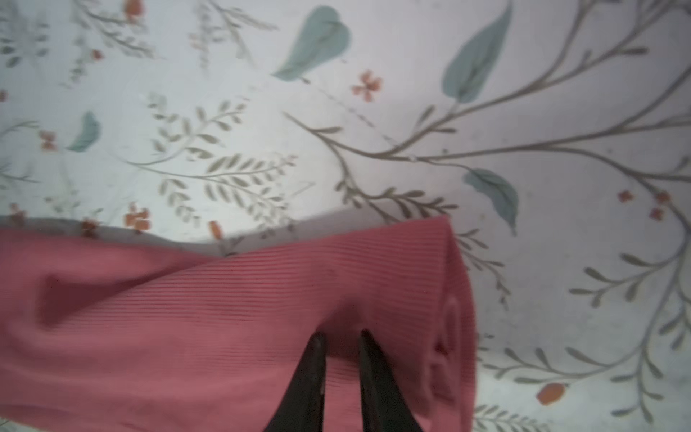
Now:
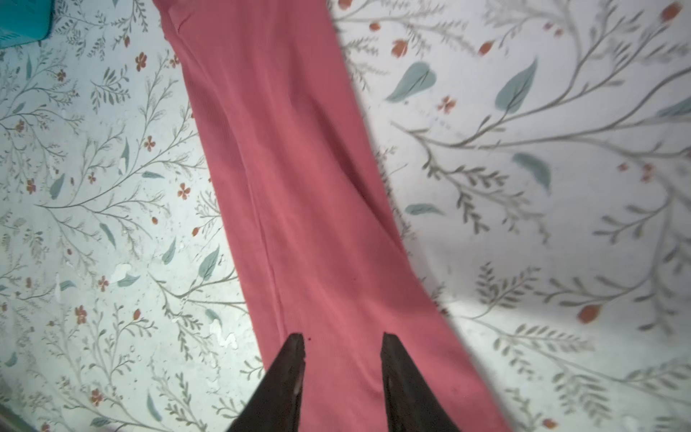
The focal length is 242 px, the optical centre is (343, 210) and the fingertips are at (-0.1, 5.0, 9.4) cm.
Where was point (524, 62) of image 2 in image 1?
[490, 9]
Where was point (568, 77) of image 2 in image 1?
[560, 39]
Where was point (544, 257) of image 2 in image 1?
[500, 321]
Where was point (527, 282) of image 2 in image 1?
[476, 353]
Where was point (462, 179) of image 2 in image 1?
[391, 208]
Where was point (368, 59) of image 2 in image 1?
[243, 3]
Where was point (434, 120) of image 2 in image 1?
[350, 111]
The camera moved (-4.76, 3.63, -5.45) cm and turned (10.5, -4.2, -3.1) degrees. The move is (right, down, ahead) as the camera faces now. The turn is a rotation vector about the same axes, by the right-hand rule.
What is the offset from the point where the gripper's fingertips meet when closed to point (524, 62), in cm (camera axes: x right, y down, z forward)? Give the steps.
Match in image 1: (490, 9)
Lens distortion: small
Corrected for the turn = (490, 9) rotated by (-10.5, 4.2, 3.1) degrees = (505, 75)
Disparity in x = 505 - 524 = -19 px
Pixels from centre = 505 - 343 = 162 px
Depth = (focal length * move right - pixels from centre * move ahead) / disparity = (242 * (-4.76) - 162 * (-5.45)) / (-19) = (-1151.92 - (-882.9)) / (-19) = -269.02 / (-19) = 14.2 cm
Right of the camera ~ 10.7 cm
Down from the camera ~ -8.2 cm
Offset = (right, down, depth) - fingertips = (10.7, -8.2, 14.2) - (-0.1, 5.0, 9.4) = (10.8, -13.2, 4.8) cm
Is that point where the fingertips would close? no
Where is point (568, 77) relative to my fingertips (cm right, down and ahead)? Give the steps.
Match in image 1: (560, 39)
Lens distortion: small, but non-square pixels can throw off triangulation
Depth by eye ~ 13.6 cm
Right of the camera ~ 12.7 cm
Down from the camera ~ -7.0 cm
Offset = (right, down, depth) - fingertips = (12.7, -7.0, 13.6) - (-0.1, 5.0, 9.4) = (12.8, -12.0, 4.2) cm
Is that point where the fingertips would close? no
